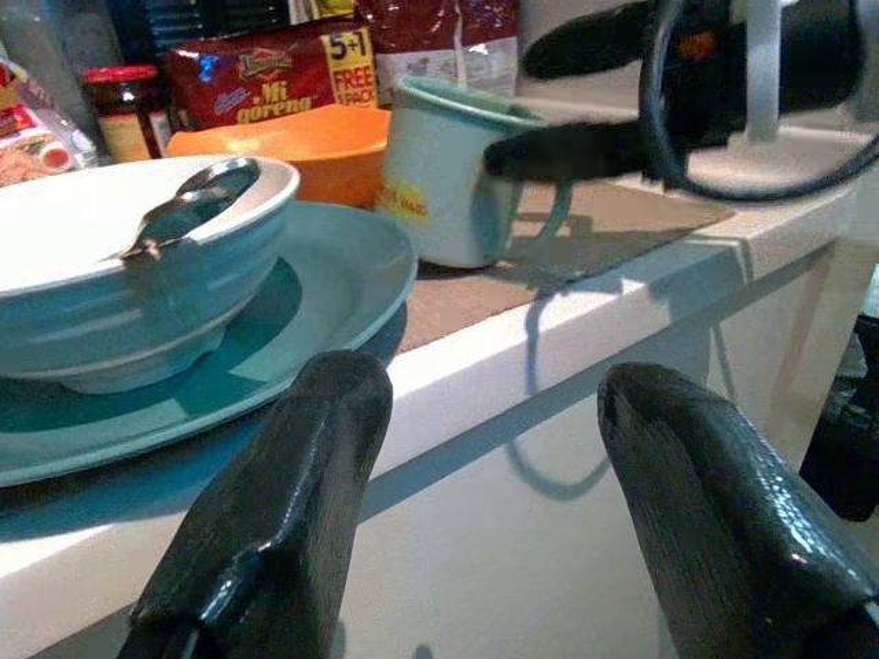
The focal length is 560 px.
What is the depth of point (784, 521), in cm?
5.8
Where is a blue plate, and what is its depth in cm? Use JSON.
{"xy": [339, 280], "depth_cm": 27.5}
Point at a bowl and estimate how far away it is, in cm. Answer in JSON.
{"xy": [92, 323], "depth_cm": 15.9}
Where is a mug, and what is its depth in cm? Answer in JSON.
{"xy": [456, 209], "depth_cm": 27.0}
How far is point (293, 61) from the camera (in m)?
0.492
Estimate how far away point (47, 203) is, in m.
0.256
